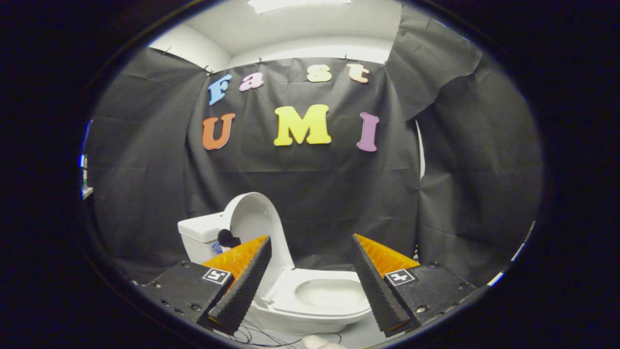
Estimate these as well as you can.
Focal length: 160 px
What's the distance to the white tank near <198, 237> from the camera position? It's 0.274 m away.
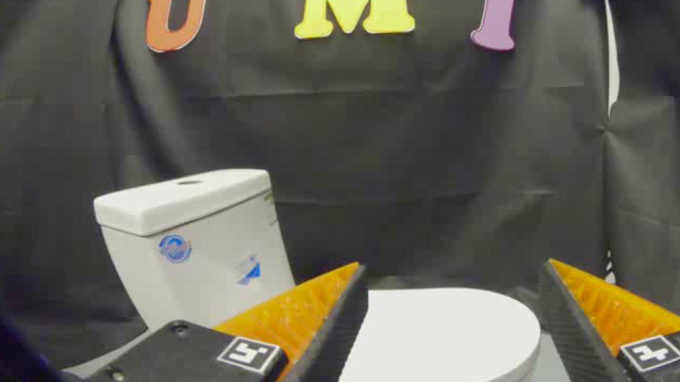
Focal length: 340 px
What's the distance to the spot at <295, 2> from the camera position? It's 0.966 m away.
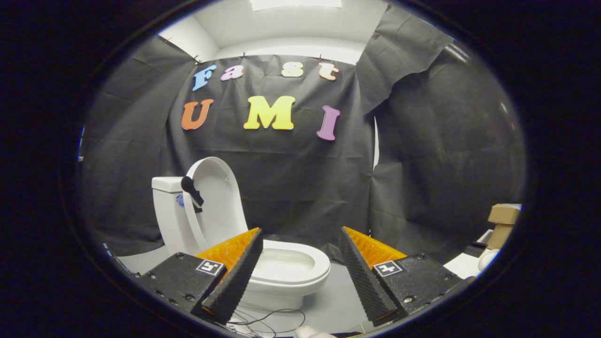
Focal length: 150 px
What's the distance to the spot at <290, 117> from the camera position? It's 1.089 m away.
